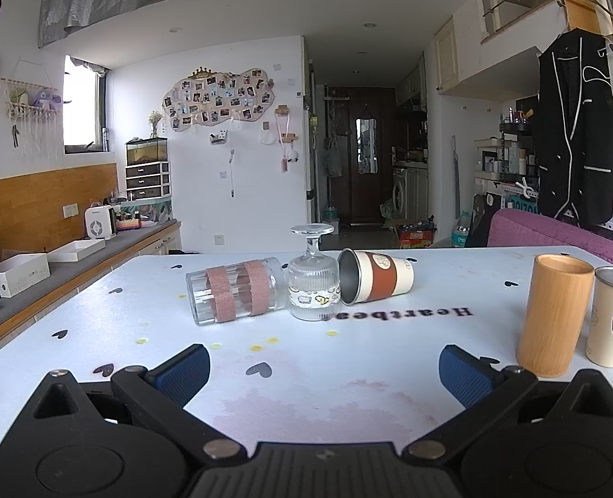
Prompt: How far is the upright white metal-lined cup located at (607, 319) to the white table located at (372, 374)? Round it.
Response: Approximately 27 cm.

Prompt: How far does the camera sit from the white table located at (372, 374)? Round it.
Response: Approximately 34 cm.

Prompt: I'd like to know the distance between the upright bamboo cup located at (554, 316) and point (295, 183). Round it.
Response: Approximately 244 cm.

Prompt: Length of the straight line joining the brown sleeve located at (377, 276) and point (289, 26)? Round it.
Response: Approximately 233 cm.

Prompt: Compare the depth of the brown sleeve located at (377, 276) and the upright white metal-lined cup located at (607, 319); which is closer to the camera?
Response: The upright white metal-lined cup.

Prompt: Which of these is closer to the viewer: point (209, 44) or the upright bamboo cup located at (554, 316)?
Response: The upright bamboo cup located at (554, 316).

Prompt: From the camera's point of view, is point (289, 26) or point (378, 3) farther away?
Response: Point (289, 26).

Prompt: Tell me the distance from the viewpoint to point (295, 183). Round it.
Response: Approximately 262 cm.

